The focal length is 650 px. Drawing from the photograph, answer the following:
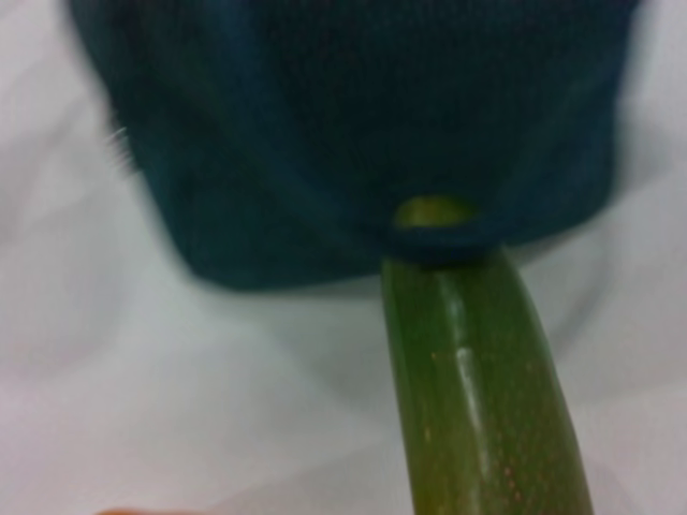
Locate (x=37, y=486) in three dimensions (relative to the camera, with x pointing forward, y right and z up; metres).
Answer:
(0.289, -0.138, -0.100)

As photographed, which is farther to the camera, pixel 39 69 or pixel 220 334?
pixel 39 69

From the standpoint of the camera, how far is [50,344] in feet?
1.044

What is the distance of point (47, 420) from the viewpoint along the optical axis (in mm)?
300

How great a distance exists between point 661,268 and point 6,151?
37.3cm

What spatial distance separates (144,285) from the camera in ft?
1.053

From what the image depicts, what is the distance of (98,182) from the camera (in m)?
0.369

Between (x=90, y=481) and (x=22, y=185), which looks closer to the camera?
(x=90, y=481)

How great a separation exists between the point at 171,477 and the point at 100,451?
0.037 metres

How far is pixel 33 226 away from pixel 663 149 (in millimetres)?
317

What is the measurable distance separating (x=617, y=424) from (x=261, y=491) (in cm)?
14.0

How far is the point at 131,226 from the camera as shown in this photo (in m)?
0.344

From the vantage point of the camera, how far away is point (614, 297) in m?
0.256

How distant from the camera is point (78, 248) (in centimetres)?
34.3

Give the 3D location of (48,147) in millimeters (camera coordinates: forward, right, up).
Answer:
(398, -183, 68)

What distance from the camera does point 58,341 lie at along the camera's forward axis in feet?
1.044

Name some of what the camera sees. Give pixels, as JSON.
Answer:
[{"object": "cucumber", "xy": [478, 374]}, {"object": "bag", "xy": [353, 128]}]
